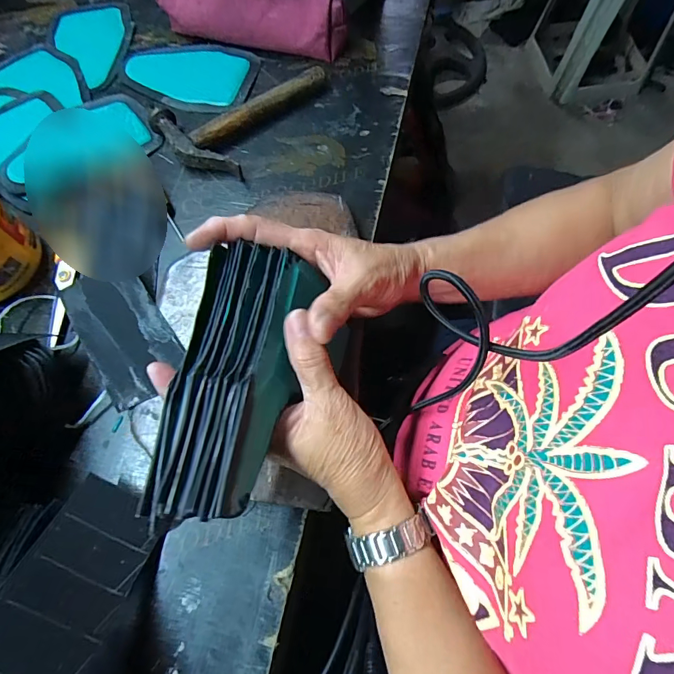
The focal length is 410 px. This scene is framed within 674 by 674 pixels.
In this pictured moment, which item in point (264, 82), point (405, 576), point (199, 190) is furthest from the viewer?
point (264, 82)

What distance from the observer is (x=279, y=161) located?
0.439 metres

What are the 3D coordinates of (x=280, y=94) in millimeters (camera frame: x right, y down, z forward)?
(-60, -261, 445)

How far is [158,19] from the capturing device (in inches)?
20.47

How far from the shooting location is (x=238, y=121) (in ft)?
1.417

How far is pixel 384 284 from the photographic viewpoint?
272 mm

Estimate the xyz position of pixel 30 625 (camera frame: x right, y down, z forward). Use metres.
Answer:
(-0.170, 0.160, 0.230)

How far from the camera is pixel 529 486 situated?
0.649ft

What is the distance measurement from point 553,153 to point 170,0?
125.1 cm

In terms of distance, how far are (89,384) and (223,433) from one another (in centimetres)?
19.8

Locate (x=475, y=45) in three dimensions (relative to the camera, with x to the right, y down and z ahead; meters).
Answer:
(0.519, -1.089, 1.545)

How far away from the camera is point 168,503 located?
199 millimetres

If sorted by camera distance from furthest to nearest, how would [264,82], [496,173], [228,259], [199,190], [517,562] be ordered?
1. [496,173]
2. [264,82]
3. [199,190]
4. [228,259]
5. [517,562]

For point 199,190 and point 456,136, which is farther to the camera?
point 456,136

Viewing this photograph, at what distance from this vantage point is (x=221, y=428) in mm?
212

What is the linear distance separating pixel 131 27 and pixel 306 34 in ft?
0.797

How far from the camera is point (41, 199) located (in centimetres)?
42.0

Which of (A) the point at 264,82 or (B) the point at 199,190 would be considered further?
(A) the point at 264,82

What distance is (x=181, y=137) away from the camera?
418 millimetres

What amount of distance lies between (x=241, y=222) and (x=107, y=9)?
0.494 meters

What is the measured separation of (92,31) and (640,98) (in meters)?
1.602

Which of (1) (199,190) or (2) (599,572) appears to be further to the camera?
(1) (199,190)

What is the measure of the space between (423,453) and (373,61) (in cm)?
45.3
